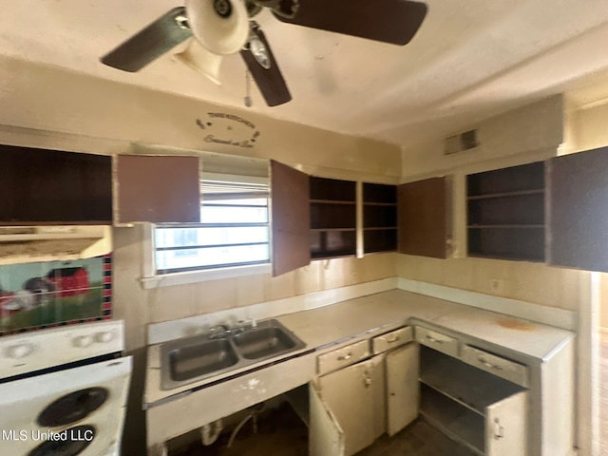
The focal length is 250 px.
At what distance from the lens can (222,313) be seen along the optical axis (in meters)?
1.72

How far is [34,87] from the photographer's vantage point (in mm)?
1229

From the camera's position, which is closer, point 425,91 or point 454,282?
point 425,91

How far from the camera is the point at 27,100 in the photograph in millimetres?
1219

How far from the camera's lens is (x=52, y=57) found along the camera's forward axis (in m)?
1.19

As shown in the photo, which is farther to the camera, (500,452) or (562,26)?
(500,452)

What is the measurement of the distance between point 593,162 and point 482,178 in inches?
29.1

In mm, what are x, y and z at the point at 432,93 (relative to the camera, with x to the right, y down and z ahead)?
(783, -817, 1532)

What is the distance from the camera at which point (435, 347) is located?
173 centimetres

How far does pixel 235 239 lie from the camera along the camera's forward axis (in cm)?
184

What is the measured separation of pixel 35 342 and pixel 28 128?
3.34ft

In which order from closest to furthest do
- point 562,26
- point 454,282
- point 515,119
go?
point 562,26 < point 515,119 < point 454,282

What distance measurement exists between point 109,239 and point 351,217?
1.77m

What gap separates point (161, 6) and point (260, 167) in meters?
1.02

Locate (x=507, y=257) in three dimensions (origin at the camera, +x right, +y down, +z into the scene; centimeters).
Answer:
(142, 21, 176)

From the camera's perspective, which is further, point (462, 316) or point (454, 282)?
point (454, 282)

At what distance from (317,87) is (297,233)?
2.87 feet

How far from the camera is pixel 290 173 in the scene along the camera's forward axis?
158cm

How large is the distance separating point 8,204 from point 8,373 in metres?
0.74

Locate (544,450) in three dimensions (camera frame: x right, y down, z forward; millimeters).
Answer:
(1239, 1146, 1296)

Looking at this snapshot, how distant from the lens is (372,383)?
1.67m

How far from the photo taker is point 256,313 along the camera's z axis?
1.84 m

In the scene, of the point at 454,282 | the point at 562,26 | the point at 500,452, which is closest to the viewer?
the point at 562,26
